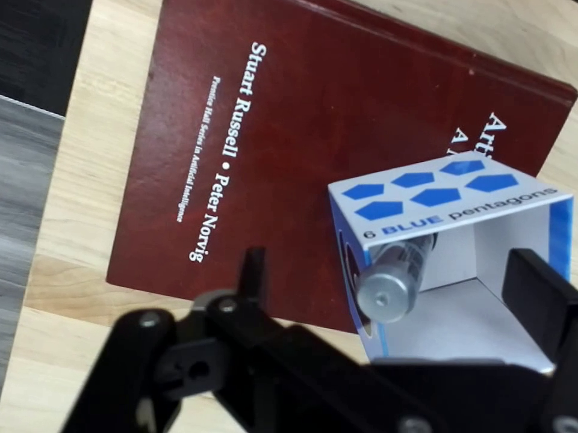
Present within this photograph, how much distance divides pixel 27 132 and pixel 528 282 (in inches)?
48.04

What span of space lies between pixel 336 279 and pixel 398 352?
2.58 inches

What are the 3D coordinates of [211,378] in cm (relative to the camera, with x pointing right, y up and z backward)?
(-2.0, -4.2, -11.6)

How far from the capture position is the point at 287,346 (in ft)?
0.299

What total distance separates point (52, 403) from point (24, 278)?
1035mm

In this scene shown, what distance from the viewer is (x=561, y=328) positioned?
0.404ft

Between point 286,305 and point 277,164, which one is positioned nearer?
point 277,164

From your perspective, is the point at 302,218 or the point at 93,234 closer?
the point at 302,218

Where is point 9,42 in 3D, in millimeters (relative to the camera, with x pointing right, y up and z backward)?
(-636, 398, -1035)

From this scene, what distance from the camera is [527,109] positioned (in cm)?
25.8

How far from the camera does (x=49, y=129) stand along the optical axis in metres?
1.105

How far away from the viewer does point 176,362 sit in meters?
0.110

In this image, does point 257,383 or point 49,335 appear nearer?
point 257,383

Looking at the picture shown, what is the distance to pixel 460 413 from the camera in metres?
0.081

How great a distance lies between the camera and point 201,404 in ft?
1.157

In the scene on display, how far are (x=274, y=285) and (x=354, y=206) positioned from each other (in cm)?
9.2

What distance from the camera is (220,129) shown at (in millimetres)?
250
